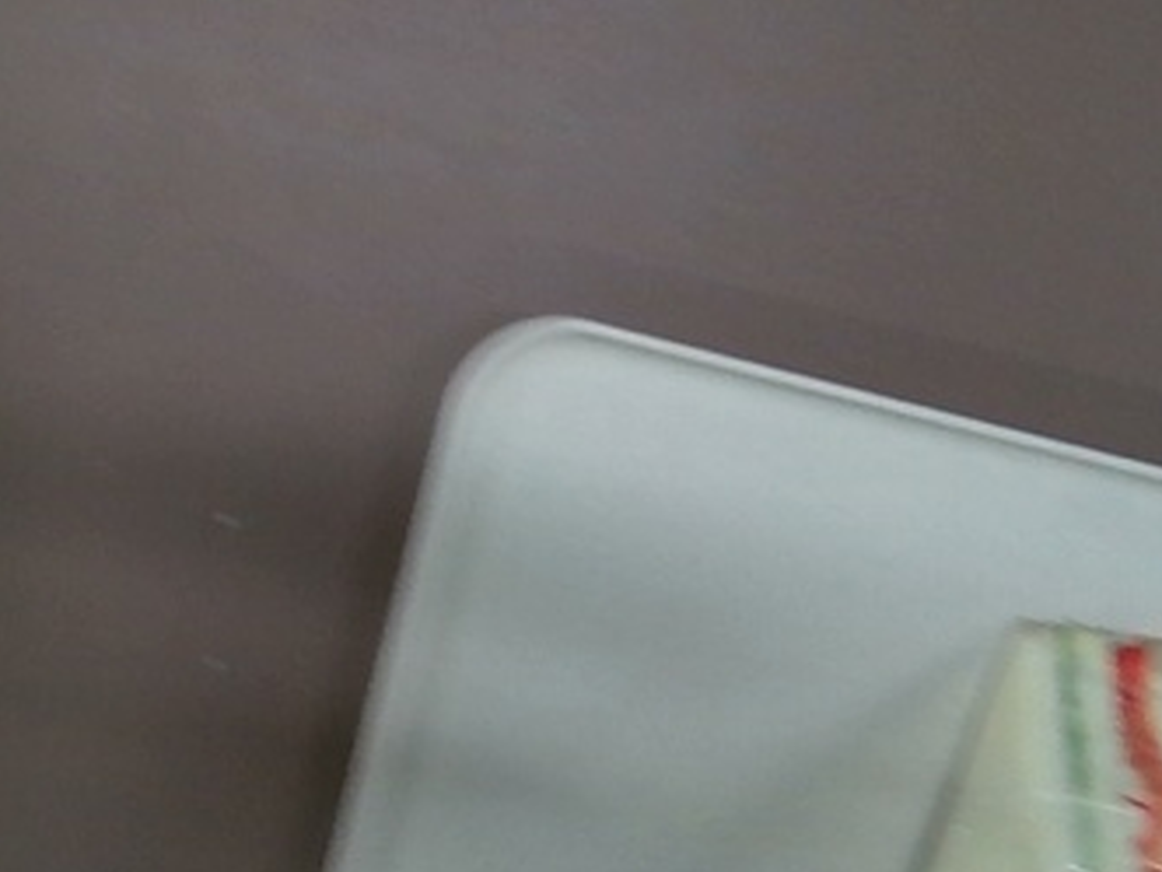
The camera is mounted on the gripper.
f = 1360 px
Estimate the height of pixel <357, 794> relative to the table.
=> 0 millimeters
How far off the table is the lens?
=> 401 millimeters
